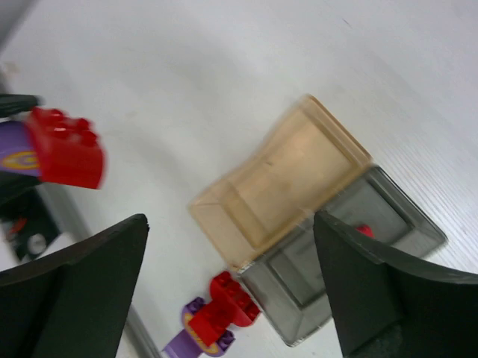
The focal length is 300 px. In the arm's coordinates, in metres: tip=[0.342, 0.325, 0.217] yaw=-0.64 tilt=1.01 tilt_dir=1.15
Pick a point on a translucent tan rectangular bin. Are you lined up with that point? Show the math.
Translucent tan rectangular bin: pixel (309, 158)
Going straight down, the gripper lands at: (291, 213)
Offset right in the image ≈ 0.022 m
Offset up in the image ≈ 0.060 m
Image right, in the arm's axes = (cos(yaw), sin(yaw)) = (cos(-0.64), sin(-0.64)) = (0.802, -0.597)
Image up, in the arm's axes = (-sin(yaw), cos(yaw)) = (0.597, 0.802)
Move = offset right × image right + offset up × image up = 0.022 × (0.802, -0.597) + 0.060 × (0.597, 0.802) = (0.053, 0.035) m
Goal = tip + move = (0.342, 0.325) + (0.053, 0.035) = (0.395, 0.360) m
Length of the move = √(0.053² + 0.035²) = 0.064 m
Lined up (within 0.02 m)? 0.064 ≥ 0.02, so no
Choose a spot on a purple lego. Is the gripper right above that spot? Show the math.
Purple lego: pixel (17, 152)
Going straight down, the gripper lands at: (291, 213)
Offset right in the image ≈ -0.122 m
Offset up in the image ≈ 0.039 m
Image right, in the arm's axes = (cos(yaw), sin(yaw)) = (cos(-0.64), sin(-0.64)) = (0.802, -0.597)
Image up, in the arm's axes = (-sin(yaw), cos(yaw)) = (0.597, 0.802)
Move = offset right × image right + offset up × image up = -0.122 × (0.802, -0.597) + 0.039 × (0.597, 0.802) = (-0.075, 0.104) m
Goal = tip + move = (0.342, 0.325) + (-0.075, 0.104) = (0.267, 0.429) m
Length of the move = √((-0.075)² + 0.104²) = 0.128 m
Lined up (within 0.02 m)? 0.128 ≥ 0.02, so no
